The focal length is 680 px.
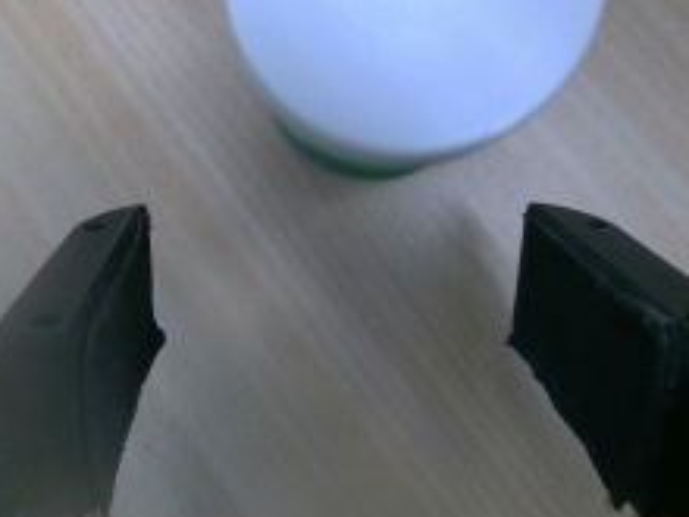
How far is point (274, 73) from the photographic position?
71 mm

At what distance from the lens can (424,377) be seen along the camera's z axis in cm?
13.0

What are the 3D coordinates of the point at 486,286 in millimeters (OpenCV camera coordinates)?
(26, 5, 130)

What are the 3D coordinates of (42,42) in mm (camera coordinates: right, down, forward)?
(-58, -41, 122)

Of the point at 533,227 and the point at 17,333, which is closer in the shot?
the point at 17,333

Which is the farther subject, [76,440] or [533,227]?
[533,227]

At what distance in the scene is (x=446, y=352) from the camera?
130 mm

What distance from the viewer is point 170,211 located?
0.413 ft

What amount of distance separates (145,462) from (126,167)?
5.6cm

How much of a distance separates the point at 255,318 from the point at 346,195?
28 mm

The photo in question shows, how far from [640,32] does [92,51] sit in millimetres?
102

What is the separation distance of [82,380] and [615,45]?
109 millimetres

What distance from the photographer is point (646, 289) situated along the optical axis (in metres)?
0.076

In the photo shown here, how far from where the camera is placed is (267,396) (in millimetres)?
129

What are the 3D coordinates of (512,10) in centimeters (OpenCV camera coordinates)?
(1.7, -2.6, 7.1)

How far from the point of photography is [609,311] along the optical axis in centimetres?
8.0

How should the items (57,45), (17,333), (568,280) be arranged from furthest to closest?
(57,45)
(568,280)
(17,333)

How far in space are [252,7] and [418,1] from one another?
0.68 inches

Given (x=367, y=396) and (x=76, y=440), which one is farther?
(x=367, y=396)

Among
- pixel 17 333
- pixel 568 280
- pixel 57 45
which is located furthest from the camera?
pixel 57 45

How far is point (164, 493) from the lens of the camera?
0.129 m

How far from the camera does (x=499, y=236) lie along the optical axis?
0.129 meters
